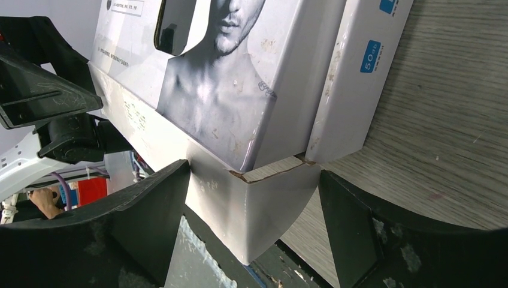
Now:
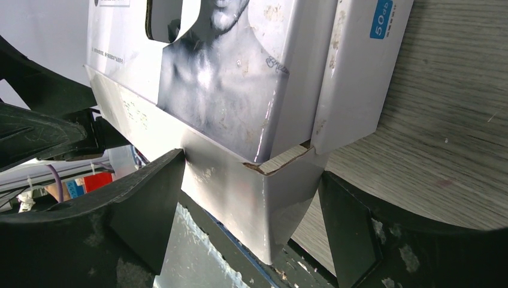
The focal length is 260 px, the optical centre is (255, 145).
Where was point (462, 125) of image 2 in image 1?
[451, 144]
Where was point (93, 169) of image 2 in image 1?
[88, 173]
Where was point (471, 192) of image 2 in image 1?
[458, 205]
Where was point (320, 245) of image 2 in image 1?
[317, 253]
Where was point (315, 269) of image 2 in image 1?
[311, 278]
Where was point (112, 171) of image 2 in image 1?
[108, 177]
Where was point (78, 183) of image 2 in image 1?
[71, 187]
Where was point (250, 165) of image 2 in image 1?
moved
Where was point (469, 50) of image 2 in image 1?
[458, 79]
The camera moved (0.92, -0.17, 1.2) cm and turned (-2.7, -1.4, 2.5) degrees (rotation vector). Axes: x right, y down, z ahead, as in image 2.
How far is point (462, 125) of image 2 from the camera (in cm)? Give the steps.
Match in image 1: (451, 144)
Lens distortion: small
Without the rotation = (451, 144) rotated by (2.7, 1.4, -2.5) degrees = (461, 123)
Shift in y = 123 − 125 = -2 px, too small to triangulate
Depth by eye ≈ 12.4 cm
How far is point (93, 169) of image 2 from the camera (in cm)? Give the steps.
Match in image 1: (88, 173)
Lens distortion: small
Without the rotation = (88, 173) rotated by (2.7, 1.4, -2.5) degrees = (99, 167)
Shift in x = 99 − 93 = 6 px, too small to triangulate
Depth by eye ≈ 77.9 cm
